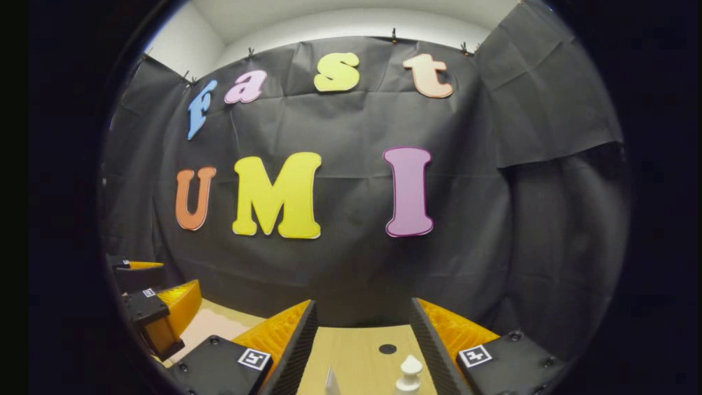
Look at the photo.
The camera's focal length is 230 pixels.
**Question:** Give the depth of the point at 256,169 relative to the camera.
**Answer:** 83.0 centimetres

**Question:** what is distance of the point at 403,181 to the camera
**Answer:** 76.0 centimetres

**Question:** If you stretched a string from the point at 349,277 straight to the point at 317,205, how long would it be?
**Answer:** 30.8 centimetres

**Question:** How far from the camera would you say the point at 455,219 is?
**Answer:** 76.1 centimetres

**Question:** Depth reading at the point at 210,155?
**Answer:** 90.7 centimetres

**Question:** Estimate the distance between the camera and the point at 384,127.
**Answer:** 80.2 centimetres

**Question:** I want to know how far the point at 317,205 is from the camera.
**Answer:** 78.5 centimetres

